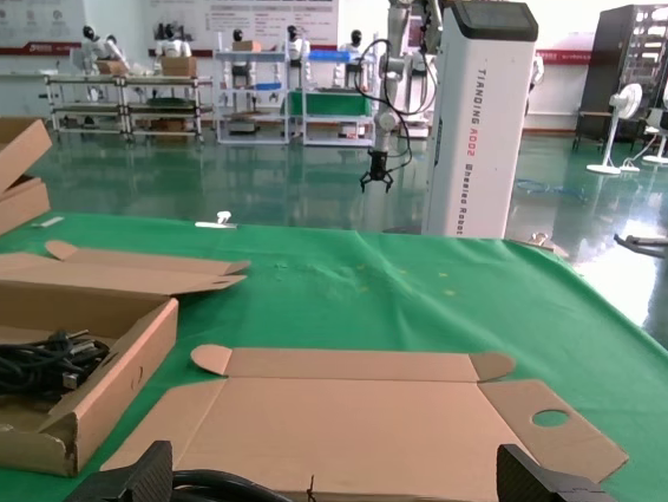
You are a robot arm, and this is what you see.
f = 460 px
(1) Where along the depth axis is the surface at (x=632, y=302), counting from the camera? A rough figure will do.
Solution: From the look of it, the surface at (x=632, y=302) is 1.9 m from the camera.
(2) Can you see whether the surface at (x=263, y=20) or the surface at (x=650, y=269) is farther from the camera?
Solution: Given the surface at (x=263, y=20) and the surface at (x=650, y=269), the farther one from the lens is the surface at (x=263, y=20).
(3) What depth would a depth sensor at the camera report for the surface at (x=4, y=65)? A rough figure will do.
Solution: The camera depth at the surface at (x=4, y=65) is 4.3 m.
